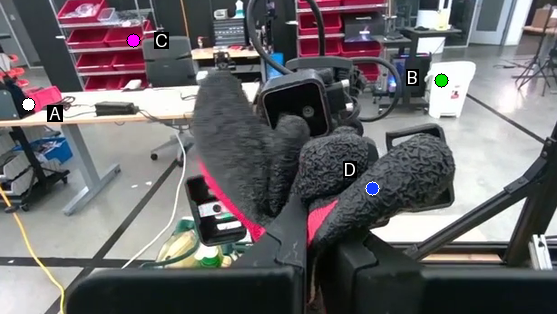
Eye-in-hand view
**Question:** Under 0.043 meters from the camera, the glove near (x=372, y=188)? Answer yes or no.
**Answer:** no

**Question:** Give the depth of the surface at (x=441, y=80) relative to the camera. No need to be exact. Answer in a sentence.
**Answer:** The depth is 3.4 meters.

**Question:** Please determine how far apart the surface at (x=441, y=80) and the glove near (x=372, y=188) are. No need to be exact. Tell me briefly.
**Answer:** roughly 3.9 meters

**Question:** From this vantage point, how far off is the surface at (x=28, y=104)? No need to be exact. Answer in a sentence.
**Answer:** The depth is 2.0 meters.

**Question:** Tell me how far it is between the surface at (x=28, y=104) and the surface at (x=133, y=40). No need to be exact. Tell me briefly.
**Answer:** Close to 2.7 meters.

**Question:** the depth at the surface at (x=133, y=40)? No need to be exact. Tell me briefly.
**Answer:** Approximately 4.3 meters.

